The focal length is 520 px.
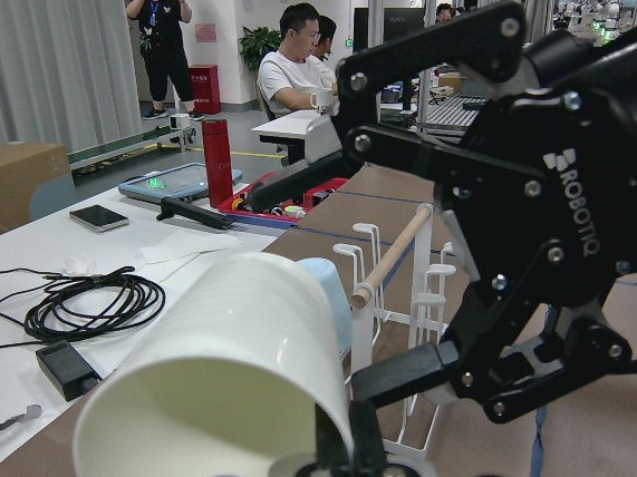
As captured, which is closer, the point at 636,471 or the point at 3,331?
the point at 636,471

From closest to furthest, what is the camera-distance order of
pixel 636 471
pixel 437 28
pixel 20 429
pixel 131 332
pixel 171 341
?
pixel 171 341, pixel 437 28, pixel 636 471, pixel 20 429, pixel 131 332

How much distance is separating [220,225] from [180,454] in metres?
1.06

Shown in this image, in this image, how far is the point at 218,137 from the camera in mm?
1263

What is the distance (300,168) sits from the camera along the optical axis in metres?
0.18

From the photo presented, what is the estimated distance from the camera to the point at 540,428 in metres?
0.54

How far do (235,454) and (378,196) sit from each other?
1042 millimetres

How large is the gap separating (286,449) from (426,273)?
1.217ft

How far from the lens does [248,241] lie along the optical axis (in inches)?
45.13

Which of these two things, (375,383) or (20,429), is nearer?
(375,383)

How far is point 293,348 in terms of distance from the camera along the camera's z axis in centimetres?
14.7

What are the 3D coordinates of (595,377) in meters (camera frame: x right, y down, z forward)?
(0.105, 0.053, 0.196)

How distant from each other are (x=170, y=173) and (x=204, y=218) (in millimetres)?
351

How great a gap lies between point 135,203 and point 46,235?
252mm

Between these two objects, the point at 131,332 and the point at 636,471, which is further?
the point at 131,332

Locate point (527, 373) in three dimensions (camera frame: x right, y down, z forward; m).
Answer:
(0.082, 0.053, 0.204)

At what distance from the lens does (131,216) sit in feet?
4.23

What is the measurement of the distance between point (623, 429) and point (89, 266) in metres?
0.94

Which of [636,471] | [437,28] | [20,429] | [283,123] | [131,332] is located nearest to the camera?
[437,28]

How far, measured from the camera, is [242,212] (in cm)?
123.9

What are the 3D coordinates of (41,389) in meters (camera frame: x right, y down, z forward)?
(-0.383, 0.209, 0.707)

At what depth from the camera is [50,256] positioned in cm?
108.8

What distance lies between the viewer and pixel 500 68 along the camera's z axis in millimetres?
169
